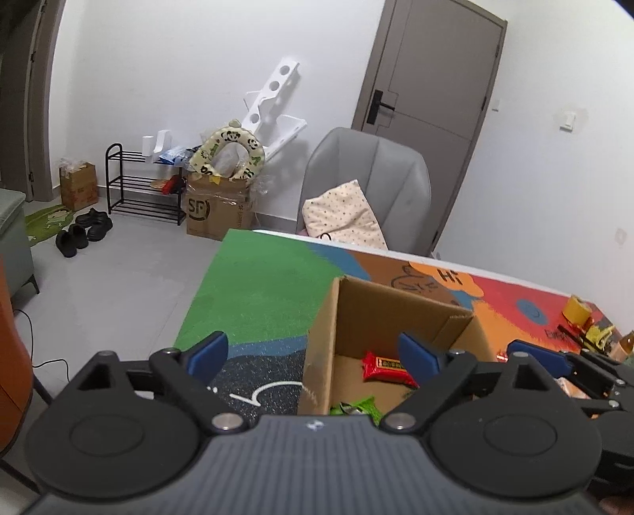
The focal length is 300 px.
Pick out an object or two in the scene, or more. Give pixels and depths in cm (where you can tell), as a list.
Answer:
- green packet (357, 408)
- open cardboard box (373, 305): 27.6 cm
- red snack bar (386, 367): 28.6 cm
- grey armchair (369, 186): 108.2 cm

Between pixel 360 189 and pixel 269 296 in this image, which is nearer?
pixel 269 296

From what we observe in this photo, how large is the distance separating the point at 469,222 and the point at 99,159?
2.757 meters

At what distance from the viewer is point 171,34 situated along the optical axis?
1315 mm

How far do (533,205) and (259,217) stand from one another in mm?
1678

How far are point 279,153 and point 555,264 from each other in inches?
66.41

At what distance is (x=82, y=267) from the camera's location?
4.239 feet

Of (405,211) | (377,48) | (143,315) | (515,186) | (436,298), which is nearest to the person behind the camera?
(436,298)

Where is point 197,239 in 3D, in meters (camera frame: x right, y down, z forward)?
(-0.747, -0.162, 1.782)

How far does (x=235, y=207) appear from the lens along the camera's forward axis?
1.665 meters

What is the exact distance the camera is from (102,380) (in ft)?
0.246

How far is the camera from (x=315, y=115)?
5.535ft

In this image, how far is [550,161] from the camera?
40.17 inches

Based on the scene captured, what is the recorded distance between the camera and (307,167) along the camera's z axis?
3.247 ft

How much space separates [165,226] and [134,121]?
820 millimetres

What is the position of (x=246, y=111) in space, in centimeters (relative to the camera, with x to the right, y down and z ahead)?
(-42.7, -97.0, 165.0)

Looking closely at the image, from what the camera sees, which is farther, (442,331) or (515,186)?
(515,186)

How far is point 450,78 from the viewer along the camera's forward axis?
150.5cm
